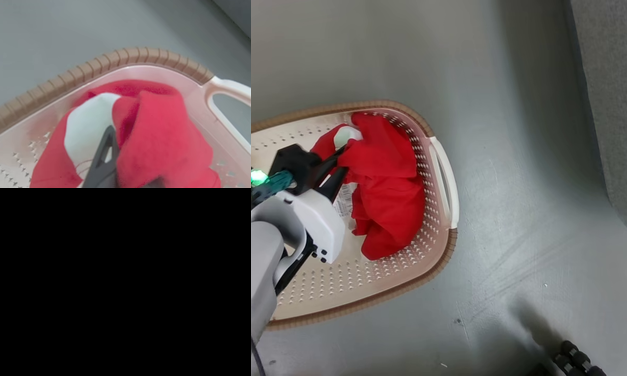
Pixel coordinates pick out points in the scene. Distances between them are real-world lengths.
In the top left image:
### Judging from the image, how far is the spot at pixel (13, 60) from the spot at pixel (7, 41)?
0.026 m.

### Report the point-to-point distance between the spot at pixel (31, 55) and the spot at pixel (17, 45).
0.023 m.

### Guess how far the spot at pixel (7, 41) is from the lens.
0.296 m.

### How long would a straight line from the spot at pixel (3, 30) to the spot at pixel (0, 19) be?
0.016 m.

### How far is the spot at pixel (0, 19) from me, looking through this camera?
0.302 m.

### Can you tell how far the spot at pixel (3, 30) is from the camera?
0.299 m.

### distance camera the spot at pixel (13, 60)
0.291 m.

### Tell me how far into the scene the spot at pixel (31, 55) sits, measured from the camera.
0.295 m.

